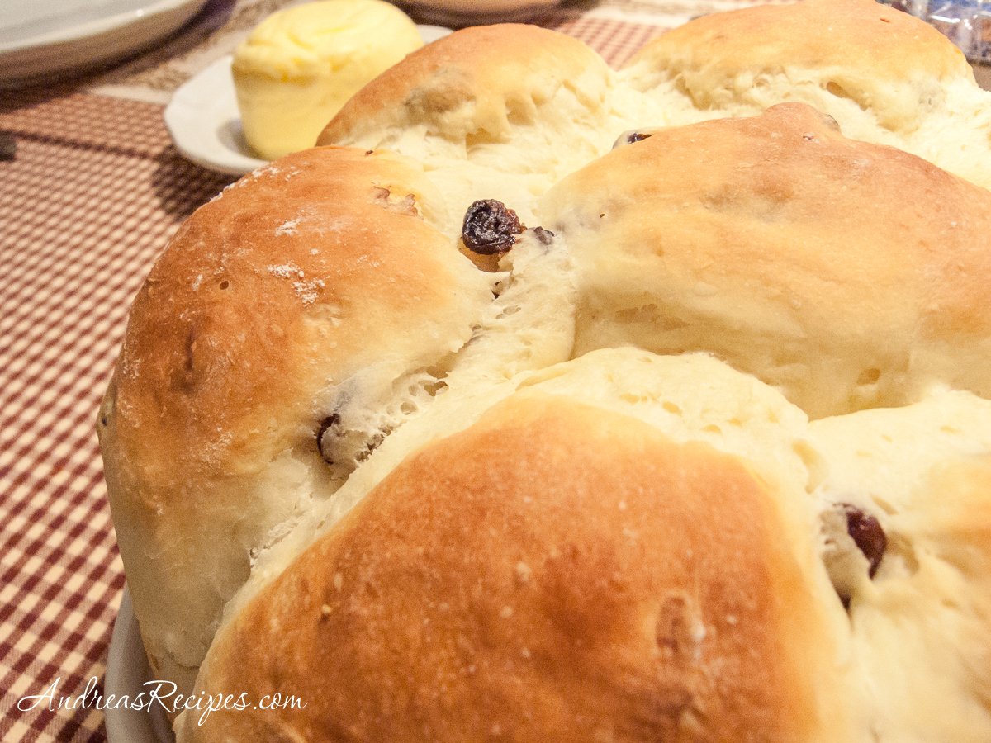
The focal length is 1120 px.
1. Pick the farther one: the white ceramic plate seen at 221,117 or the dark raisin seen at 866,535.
The white ceramic plate is further.
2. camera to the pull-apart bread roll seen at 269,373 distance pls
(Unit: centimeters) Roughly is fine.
It's about 19 cm away.
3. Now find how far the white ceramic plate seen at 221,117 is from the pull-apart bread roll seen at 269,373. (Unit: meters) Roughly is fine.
The distance is about 0.28 m.
